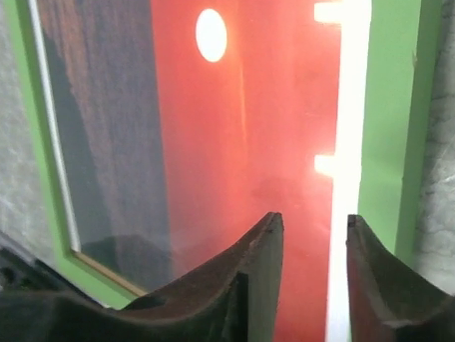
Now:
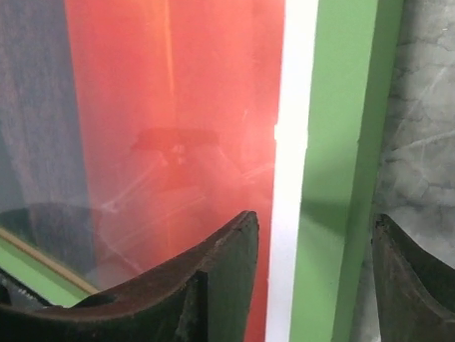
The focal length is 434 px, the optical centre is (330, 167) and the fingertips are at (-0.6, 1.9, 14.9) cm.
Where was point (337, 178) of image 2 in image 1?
[385, 208]
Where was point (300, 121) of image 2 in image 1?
[354, 161]
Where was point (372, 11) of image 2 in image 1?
[410, 75]
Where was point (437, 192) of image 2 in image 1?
out of view
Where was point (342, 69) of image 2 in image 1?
[387, 121]
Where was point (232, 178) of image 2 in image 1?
[295, 211]
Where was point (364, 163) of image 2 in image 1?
[408, 195]
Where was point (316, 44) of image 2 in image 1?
[366, 101]
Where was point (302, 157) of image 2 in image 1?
[357, 191]
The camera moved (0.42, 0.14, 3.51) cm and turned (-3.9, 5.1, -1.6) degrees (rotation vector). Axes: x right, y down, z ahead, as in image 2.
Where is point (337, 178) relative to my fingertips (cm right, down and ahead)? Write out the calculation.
Same point in image 1: (385, 208)
Lens distortion: small
Corrected for the turn = (385, 208) rotated by (3.9, -5.1, 1.6) degrees = (345, 179)
Disparity in x = 345 − 337 = 8 px, too small to triangulate
Estimated depth ≈ 15.4 cm
Right of the camera = (x − centre x) × depth ÷ focal length = (337 − 330) × 15.4 ÷ 434 = 0.2 cm
Down from the camera = (y − centre y) × depth ÷ focal length = (178 − 167) × 15.4 ÷ 434 = 0.4 cm
From the fingertips = (right, down, depth) − fingertips = (0.2, 0.4, 15.4) − (-0.6, 1.9, 14.9) = (0.8, -1.5, 0.5) cm
Between the fingers? maybe
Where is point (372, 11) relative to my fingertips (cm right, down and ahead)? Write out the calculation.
Same point in image 1: (410, 75)
Lens distortion: small
Corrected for the turn = (410, 75) rotated by (3.9, -5.1, 1.6) degrees = (375, 47)
Disparity in y = 47 − 11 = 36 px
Pixels from centre = 47 − 167 = -120 px
Depth = (focal length × move down − pixels from centre × move ahead) ÷ disparity = (434 × 0.14 − (-120) × 3.51) ÷ 36 = (60.76 − (-421.2)) ÷ 36 = 481.96 ÷ 36 = 13.4 cm
Right of the camera = (x − centre x) × depth ÷ focal length = (372 − 330) × 13.4 ÷ 434 = 1.3 cm
Down from the camera = (y − centre y) × depth ÷ focal length = (11 − 167) × 13.4 ÷ 434 = -4.8 cm
From the fingertips = (right, down, depth) − fingertips = (1.3, -4.8, 13.4) − (-0.6, 1.9, 14.9) = (1.9, -6.7, -1.5) cm
Between the fingers? no
